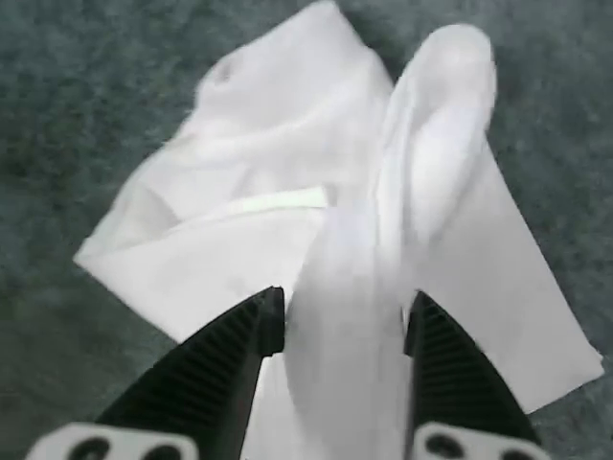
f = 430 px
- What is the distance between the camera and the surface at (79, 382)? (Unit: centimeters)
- Depth: 18.8 cm.
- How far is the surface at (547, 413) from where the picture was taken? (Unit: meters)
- I'd say 0.200 m.
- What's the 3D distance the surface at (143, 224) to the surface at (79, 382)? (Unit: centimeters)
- ~8.2 cm
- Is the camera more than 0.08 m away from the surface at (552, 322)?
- Yes.
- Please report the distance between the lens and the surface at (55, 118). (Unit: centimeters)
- Estimated at 15.8 cm.
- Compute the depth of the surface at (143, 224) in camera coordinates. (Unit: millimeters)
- Close to 164 mm.
